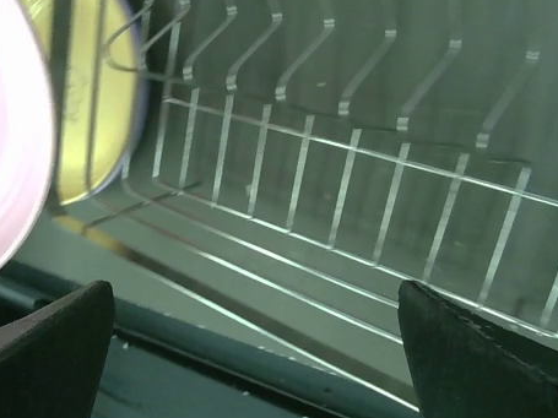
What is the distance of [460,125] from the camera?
0.271 meters

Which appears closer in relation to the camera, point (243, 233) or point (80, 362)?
point (80, 362)

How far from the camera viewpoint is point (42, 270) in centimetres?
49.6

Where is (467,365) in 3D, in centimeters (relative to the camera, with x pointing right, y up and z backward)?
(3.9, -3.3, -10.0)

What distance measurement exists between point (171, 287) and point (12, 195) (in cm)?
19.9

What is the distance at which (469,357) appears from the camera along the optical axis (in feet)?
0.326

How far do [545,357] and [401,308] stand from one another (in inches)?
2.40

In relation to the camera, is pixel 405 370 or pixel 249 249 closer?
pixel 405 370

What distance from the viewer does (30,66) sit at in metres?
0.194

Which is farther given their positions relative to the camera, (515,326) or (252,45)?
(252,45)

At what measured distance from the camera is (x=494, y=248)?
269mm

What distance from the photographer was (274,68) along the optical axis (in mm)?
326

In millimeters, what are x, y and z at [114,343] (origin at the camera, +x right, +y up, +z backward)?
(-154, -127, -443)

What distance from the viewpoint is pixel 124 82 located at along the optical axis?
0.377 metres

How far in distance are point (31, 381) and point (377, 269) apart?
0.239 metres

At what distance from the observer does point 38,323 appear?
0.103 m

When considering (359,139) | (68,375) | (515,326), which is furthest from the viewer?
(359,139)

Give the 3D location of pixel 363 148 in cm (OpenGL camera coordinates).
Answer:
(5.2, 3.7, -29.8)

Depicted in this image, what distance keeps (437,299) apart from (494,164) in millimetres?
169

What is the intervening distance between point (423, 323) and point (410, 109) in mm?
183

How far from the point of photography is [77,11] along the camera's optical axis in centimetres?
39.7

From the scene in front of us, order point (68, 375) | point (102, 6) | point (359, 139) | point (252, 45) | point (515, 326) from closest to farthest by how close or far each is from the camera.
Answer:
point (68, 375), point (515, 326), point (359, 139), point (252, 45), point (102, 6)

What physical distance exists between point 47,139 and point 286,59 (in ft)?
0.564
